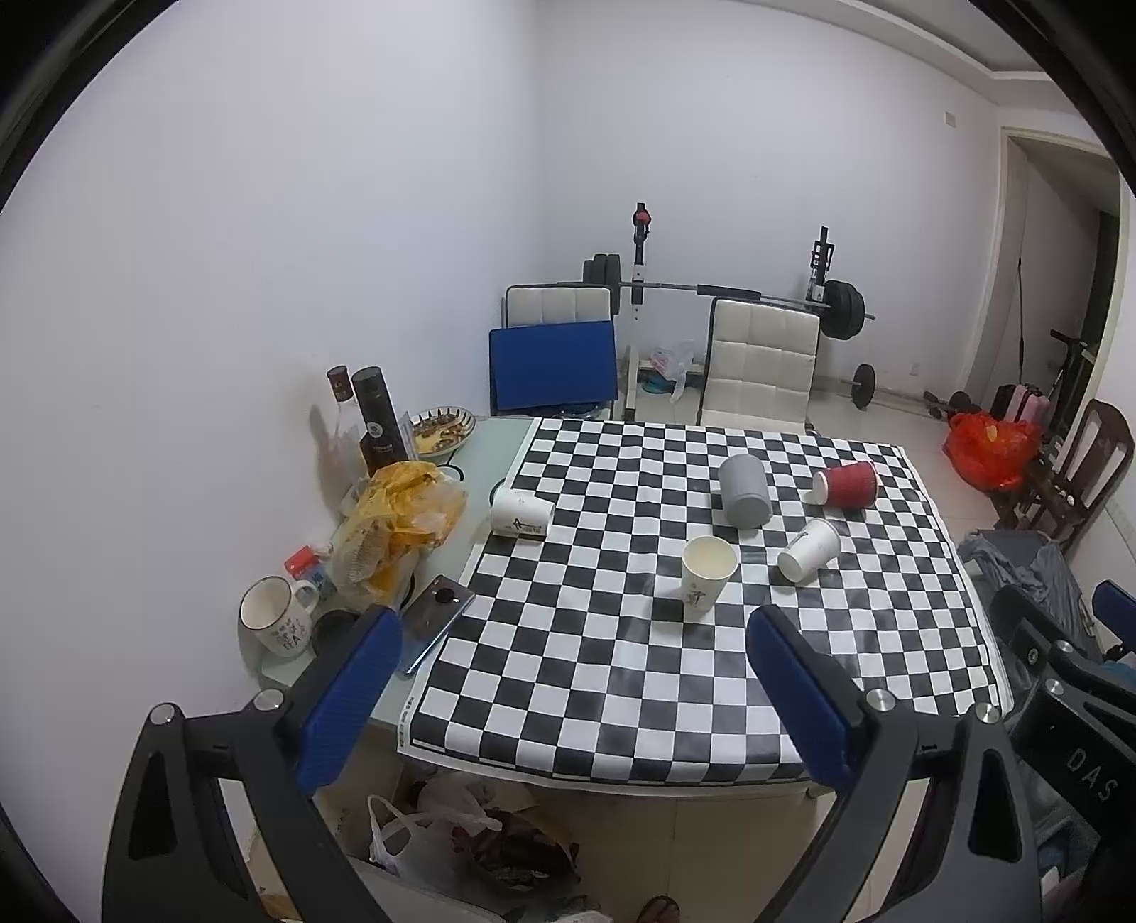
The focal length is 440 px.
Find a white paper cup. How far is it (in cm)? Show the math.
Location: (711, 559)
Edges: (682, 601), (722, 539)
Apparent span = √((722 - 682)² + (601 - 539)²) = 74 px
Actual span ≈ 10.5 cm
Distance = focal length · actual span / apparent span = 440 · 10.5 / 74 = 62.4 cm
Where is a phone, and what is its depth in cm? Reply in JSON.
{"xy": [444, 601], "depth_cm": 62.4}
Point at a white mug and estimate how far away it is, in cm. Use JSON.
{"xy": [277, 610], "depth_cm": 53.2}
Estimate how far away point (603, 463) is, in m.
0.879
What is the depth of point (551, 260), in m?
2.406
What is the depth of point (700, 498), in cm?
79.4
